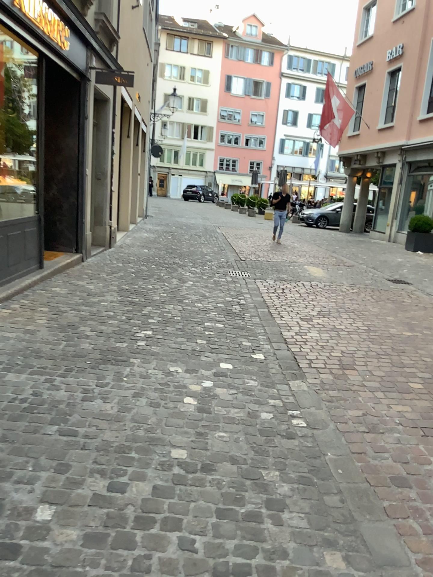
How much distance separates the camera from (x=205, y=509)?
200 centimetres

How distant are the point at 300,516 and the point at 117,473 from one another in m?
0.83

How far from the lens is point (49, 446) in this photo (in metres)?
2.32

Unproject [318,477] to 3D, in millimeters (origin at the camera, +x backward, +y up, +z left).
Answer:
(-2324, -952, -497)

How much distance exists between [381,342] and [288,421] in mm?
1951

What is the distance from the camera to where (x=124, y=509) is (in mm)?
1934

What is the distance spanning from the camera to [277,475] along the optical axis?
7.58 feet

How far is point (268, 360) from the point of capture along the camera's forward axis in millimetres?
3895

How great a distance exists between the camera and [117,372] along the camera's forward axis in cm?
334

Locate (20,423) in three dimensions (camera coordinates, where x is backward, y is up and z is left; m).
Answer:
(-2.49, -0.74, 1.02)

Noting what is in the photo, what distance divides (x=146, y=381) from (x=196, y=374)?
389 millimetres

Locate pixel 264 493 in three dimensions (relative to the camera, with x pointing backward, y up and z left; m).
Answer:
(-2.16, -0.95, -0.22)

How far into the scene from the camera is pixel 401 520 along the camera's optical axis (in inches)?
80.8

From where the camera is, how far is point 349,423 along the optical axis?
2910 mm

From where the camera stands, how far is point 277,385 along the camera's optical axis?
3.41m

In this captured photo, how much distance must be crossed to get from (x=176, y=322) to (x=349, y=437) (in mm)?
2303

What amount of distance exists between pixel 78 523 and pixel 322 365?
247 cm

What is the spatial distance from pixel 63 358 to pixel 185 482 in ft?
5.39
